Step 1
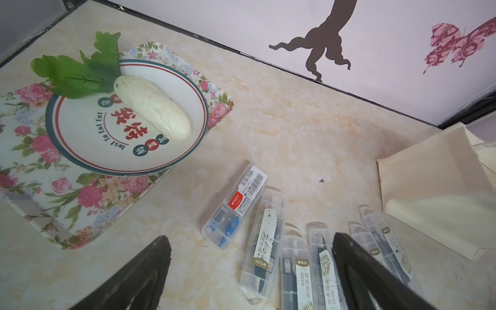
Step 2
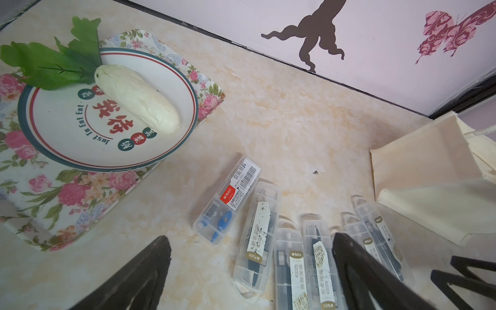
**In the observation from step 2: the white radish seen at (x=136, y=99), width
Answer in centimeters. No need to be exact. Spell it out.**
Four centimetres.

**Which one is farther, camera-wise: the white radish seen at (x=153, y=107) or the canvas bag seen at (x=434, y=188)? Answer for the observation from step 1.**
The canvas bag.

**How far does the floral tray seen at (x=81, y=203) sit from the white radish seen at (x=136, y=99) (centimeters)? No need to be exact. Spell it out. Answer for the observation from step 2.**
Thirteen centimetres.

